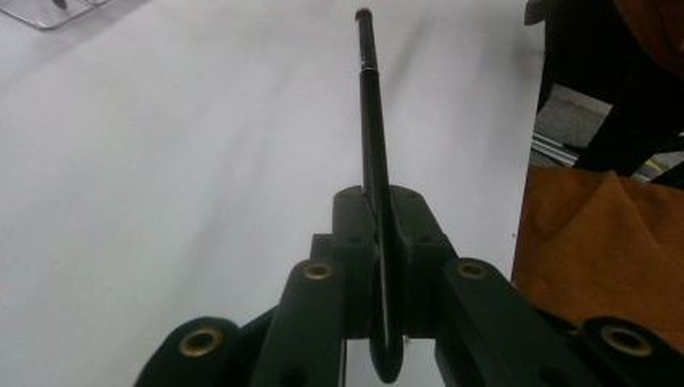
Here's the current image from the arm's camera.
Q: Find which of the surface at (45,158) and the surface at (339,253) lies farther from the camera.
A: Of the surface at (45,158) and the surface at (339,253), the one sitting further away is the surface at (45,158).
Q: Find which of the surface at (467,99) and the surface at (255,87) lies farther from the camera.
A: Of the surface at (467,99) and the surface at (255,87), the one sitting further away is the surface at (467,99).
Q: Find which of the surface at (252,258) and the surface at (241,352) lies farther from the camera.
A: Of the surface at (252,258) and the surface at (241,352), the one sitting further away is the surface at (252,258).
